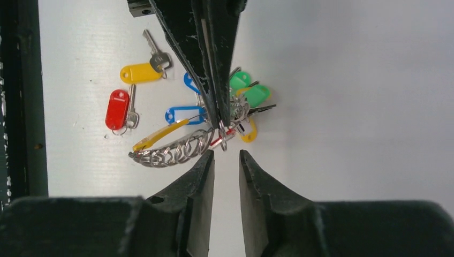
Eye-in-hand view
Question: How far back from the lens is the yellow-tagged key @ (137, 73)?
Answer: around 27.0 cm

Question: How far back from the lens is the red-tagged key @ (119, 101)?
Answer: around 27.1 cm

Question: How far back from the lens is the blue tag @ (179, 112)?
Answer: around 27.9 cm

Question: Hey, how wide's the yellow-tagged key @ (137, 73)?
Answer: around 2.1 cm

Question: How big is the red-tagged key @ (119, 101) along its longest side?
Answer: around 4.8 cm

